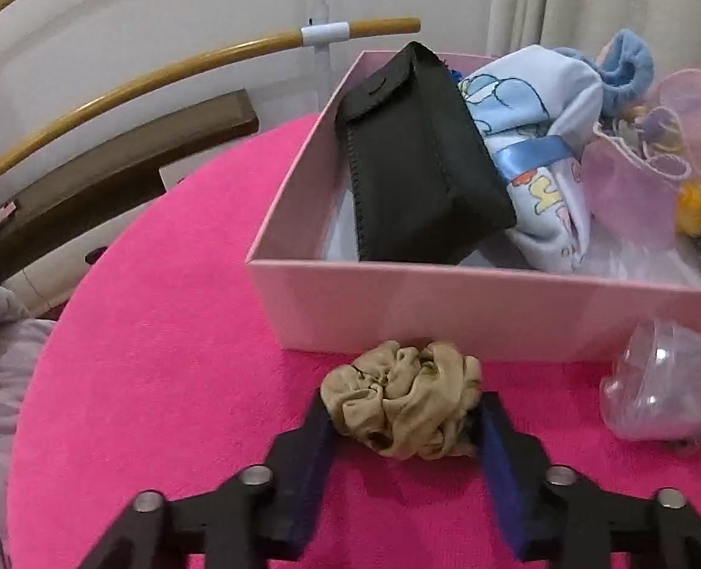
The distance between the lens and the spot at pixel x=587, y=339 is 0.121 m.
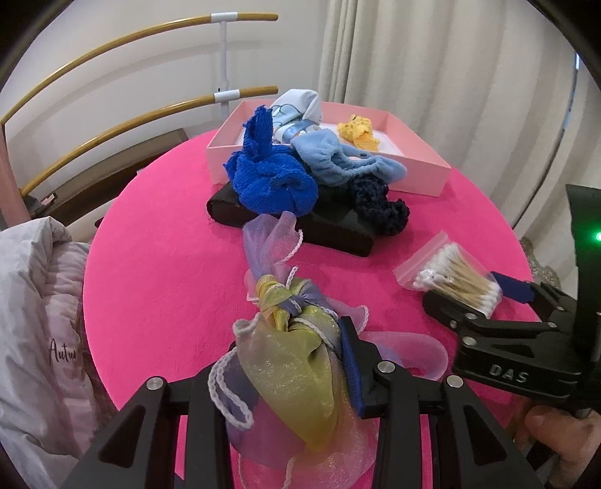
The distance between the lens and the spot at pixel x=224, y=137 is 0.307 m.
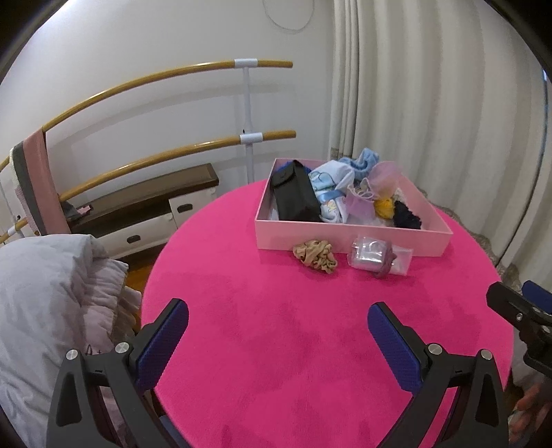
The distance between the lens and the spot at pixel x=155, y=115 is 1.068 m.
